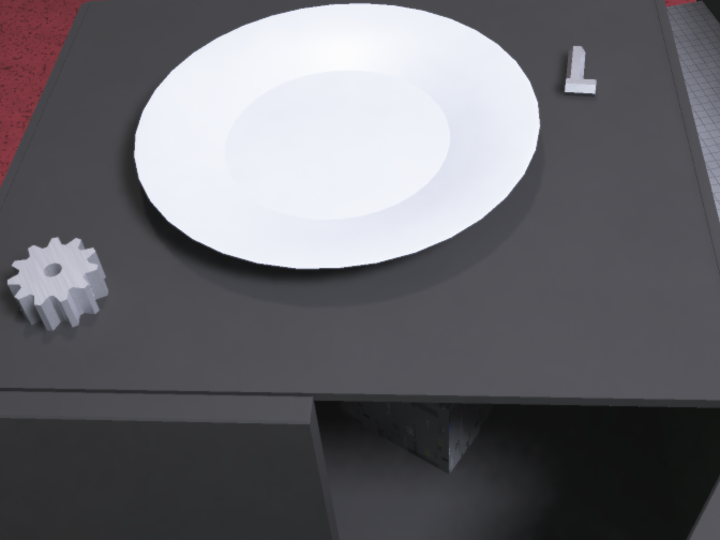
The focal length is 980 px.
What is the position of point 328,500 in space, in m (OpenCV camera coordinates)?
(-0.015, 0.110, 0.467)

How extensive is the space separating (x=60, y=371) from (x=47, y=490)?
0.071m

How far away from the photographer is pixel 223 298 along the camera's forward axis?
0.454 metres

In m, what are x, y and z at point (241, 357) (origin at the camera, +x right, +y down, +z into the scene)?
(-0.052, 0.039, 0.430)

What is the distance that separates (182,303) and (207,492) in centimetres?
8.9

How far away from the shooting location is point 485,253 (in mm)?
461

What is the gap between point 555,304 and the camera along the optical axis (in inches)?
17.24

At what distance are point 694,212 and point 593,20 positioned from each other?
16.2 cm

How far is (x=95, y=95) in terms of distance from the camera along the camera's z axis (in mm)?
565

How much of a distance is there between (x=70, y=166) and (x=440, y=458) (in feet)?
0.846

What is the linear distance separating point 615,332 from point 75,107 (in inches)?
12.88

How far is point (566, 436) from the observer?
1.848 ft

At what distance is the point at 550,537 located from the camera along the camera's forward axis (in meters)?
0.523

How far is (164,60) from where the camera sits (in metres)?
0.583

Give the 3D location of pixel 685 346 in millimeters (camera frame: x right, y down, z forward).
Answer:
(137, 32, 418)

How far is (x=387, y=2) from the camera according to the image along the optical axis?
0.606 metres

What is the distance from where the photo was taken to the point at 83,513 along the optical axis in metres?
0.481
